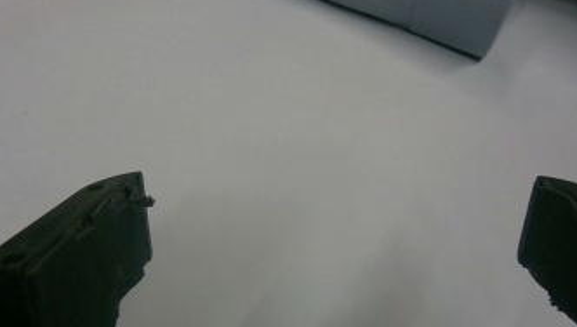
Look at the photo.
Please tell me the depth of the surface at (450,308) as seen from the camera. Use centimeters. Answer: about 14.4cm
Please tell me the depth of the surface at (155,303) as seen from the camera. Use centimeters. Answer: about 13.6cm
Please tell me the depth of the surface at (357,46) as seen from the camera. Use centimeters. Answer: about 25.1cm
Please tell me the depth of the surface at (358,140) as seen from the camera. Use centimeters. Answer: about 19.7cm
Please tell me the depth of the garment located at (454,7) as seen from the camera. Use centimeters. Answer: about 23.8cm
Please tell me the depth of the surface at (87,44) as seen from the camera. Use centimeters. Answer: about 22.5cm
